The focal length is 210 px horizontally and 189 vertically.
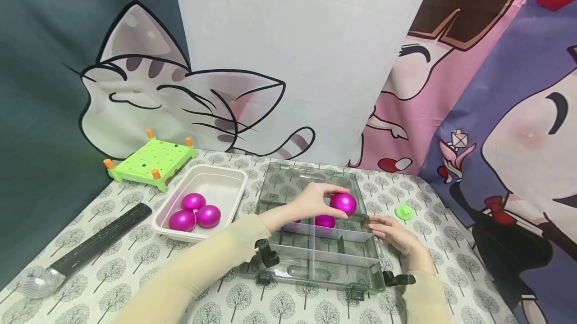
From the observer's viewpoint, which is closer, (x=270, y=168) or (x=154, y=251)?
(x=154, y=251)

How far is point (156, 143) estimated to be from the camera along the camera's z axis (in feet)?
2.193

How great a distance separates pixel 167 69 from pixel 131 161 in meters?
0.296

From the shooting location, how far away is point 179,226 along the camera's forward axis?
1.573ft

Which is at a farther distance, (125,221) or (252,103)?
(252,103)

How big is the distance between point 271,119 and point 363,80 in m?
0.281

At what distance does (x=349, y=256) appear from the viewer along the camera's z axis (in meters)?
0.500

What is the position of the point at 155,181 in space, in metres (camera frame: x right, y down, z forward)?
(-0.360, 0.056, 0.564)

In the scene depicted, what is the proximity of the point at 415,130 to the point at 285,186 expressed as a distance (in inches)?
17.27

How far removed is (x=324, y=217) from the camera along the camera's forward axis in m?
0.545

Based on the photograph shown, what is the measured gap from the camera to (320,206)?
1.349 ft

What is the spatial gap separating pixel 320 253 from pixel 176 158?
0.501 metres

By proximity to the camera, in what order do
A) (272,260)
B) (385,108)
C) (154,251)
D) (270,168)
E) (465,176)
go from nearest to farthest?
(272,260)
(154,251)
(465,176)
(385,108)
(270,168)

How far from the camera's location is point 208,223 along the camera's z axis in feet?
1.650

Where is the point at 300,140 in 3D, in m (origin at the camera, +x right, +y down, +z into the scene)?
(0.035, -0.081, 0.701)

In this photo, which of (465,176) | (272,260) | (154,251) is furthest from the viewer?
(465,176)

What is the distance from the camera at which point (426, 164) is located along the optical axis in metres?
0.694

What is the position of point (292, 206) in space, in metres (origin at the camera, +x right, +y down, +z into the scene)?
(0.006, 0.093, 0.401)

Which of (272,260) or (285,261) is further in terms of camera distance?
(285,261)

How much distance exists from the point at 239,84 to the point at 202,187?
0.352m

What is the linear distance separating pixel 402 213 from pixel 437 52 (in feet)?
1.534

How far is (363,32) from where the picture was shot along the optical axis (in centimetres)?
46.6

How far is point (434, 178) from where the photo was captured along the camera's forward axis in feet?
2.347
